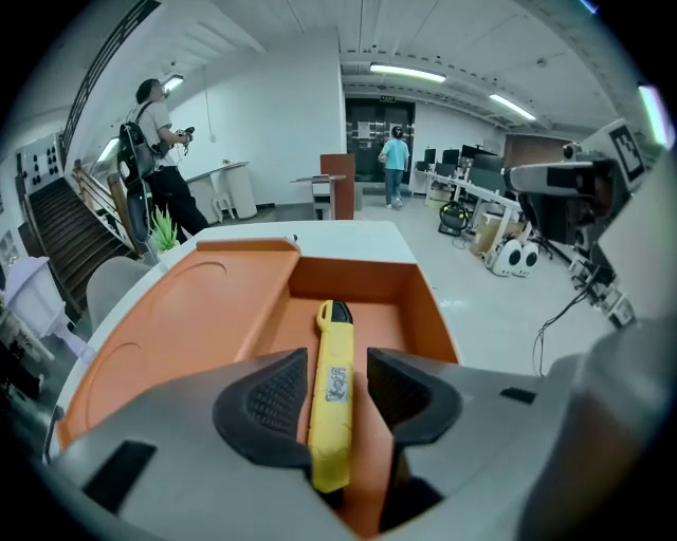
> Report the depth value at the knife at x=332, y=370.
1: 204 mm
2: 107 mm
2
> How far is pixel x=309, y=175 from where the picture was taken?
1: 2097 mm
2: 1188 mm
1
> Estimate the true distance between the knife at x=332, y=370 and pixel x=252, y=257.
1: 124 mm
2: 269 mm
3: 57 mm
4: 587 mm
1
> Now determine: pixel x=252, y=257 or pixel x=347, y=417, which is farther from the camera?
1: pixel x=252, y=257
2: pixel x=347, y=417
1
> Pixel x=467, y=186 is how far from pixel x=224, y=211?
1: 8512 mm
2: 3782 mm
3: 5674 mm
2
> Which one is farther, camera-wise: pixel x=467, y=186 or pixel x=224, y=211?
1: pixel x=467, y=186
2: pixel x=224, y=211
2
